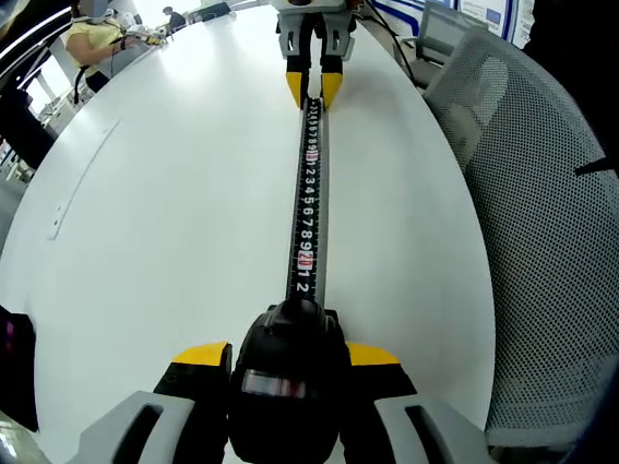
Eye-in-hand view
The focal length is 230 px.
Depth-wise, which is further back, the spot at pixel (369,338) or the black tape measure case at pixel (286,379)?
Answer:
spot at pixel (369,338)
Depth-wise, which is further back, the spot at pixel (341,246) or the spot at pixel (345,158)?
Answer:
spot at pixel (345,158)
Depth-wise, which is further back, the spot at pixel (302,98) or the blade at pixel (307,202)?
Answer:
spot at pixel (302,98)
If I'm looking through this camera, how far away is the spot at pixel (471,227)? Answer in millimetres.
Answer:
183
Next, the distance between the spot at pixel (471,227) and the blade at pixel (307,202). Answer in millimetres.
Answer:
159
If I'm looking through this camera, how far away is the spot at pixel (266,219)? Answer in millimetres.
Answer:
198
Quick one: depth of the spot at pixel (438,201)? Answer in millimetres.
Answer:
197
